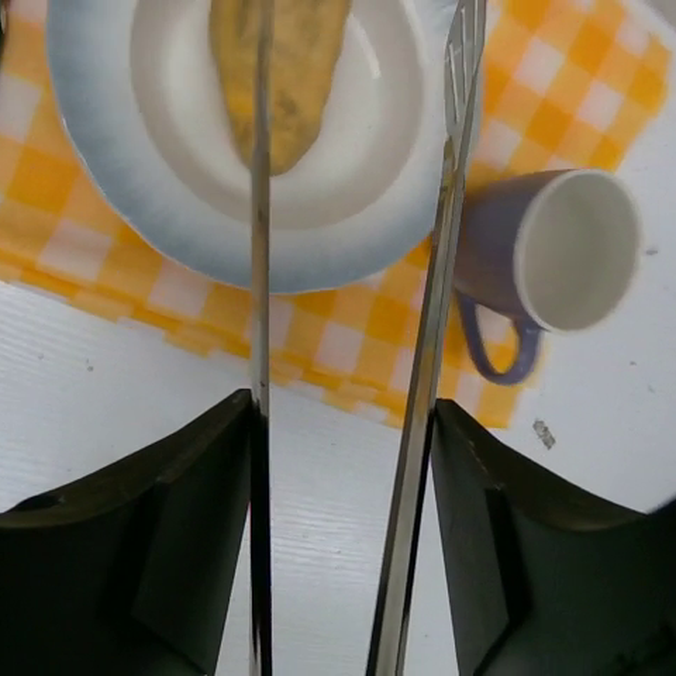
If a curtain were drawn across the photo starting from the right edge, would the purple mug be hidden before the centre is?
A) no
B) yes
Answer: B
If this image were displayed mirrored, would the purple mug show up on the right or left half?
A) right
B) left
Answer: B
